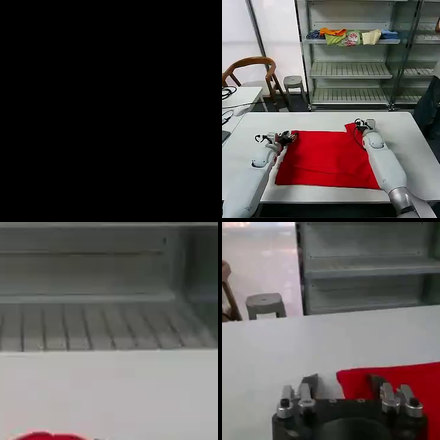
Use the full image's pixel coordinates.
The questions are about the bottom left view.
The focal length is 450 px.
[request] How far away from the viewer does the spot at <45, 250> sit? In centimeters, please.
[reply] Approximately 131.0 cm.
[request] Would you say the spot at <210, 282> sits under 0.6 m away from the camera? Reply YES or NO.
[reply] NO.
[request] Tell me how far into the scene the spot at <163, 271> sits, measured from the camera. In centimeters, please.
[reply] Approximately 139.0 cm.
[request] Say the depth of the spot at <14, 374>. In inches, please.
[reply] Approximately 11.4 in.
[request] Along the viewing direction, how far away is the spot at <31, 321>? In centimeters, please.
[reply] Approximately 130.1 cm.
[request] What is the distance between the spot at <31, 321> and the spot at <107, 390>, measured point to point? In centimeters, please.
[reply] Approximately 104.4 cm.
